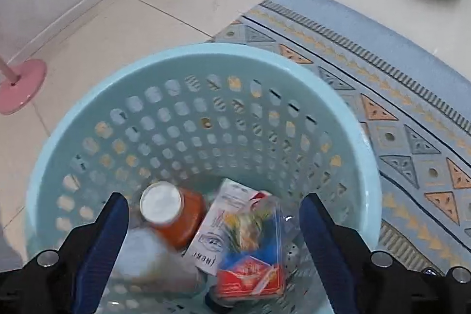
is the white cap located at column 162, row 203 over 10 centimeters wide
No
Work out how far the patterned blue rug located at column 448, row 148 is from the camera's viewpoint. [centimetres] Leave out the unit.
40.6
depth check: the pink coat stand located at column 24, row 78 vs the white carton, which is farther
pink coat stand
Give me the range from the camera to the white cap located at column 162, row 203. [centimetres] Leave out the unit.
33.0
